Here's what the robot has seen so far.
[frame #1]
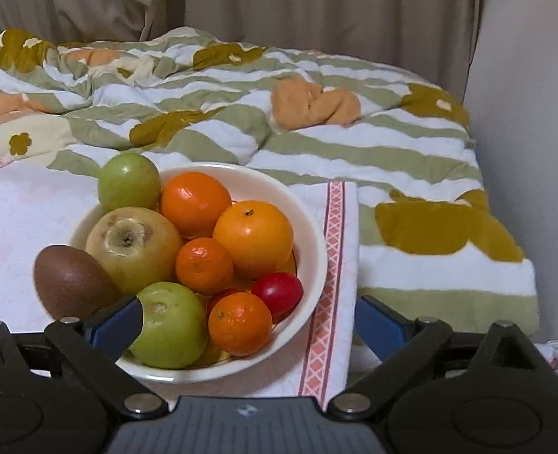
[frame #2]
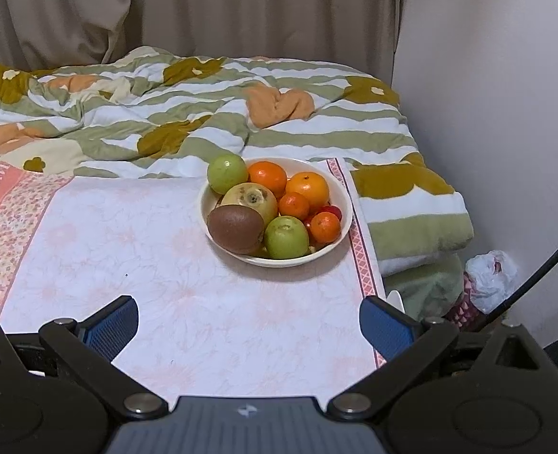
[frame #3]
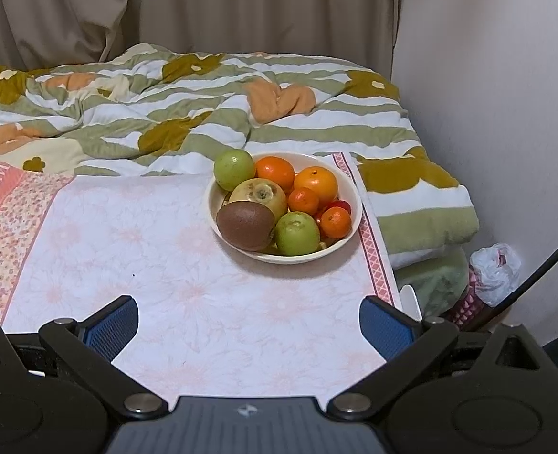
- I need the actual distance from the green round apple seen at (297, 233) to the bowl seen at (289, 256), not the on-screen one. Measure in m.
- ~0.03 m
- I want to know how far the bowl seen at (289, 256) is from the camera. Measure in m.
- ~0.40 m
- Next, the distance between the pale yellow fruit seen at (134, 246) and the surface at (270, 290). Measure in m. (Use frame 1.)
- ~0.09 m
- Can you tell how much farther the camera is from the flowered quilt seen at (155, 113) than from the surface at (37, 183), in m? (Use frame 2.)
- ~0.48 m
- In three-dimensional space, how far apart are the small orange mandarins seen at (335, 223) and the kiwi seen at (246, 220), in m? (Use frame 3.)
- ~0.10 m
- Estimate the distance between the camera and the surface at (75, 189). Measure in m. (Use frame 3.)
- ~0.50 m
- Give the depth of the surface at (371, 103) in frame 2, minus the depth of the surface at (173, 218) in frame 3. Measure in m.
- 0.62 m
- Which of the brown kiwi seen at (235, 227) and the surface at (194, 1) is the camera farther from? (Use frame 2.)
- the surface at (194, 1)
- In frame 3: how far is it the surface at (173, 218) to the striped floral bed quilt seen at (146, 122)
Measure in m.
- ~0.59 m
